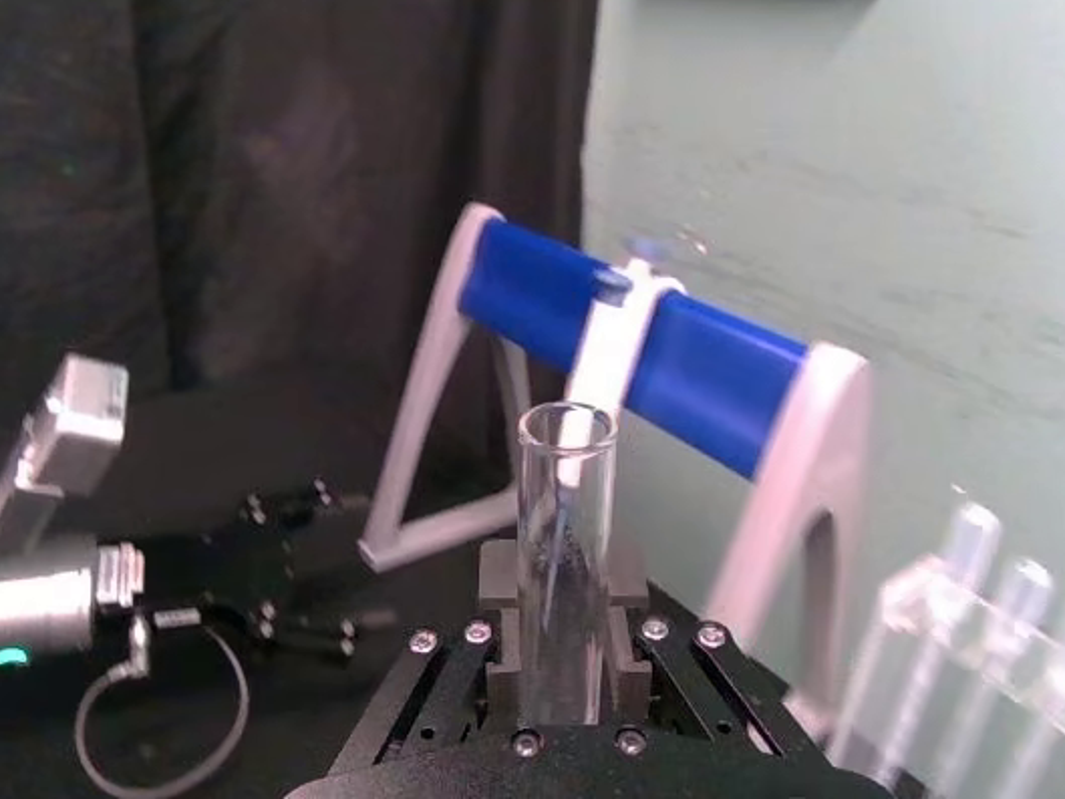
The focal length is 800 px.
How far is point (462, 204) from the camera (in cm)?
90.8
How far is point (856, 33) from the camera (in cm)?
69.7
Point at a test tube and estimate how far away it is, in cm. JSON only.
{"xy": [560, 482], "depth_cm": 13.9}
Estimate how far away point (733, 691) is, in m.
0.126
